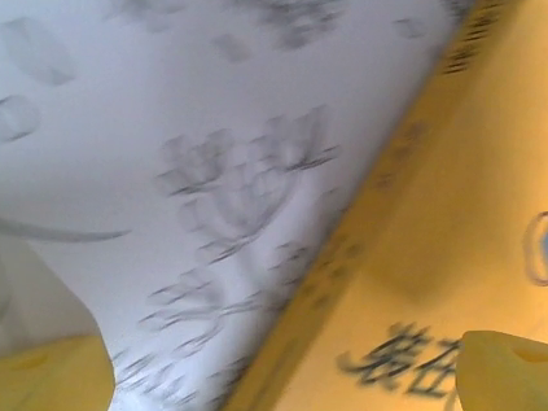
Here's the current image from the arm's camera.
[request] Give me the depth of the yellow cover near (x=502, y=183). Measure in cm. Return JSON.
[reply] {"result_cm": 10.5}
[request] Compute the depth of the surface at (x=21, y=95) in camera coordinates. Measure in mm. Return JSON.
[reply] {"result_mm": 77}
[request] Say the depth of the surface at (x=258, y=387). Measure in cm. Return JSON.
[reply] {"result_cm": 10.4}
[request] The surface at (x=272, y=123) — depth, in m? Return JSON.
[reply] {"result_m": 0.095}
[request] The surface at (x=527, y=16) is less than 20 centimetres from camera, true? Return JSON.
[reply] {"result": true}
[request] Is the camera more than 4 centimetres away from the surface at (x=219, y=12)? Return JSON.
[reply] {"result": true}
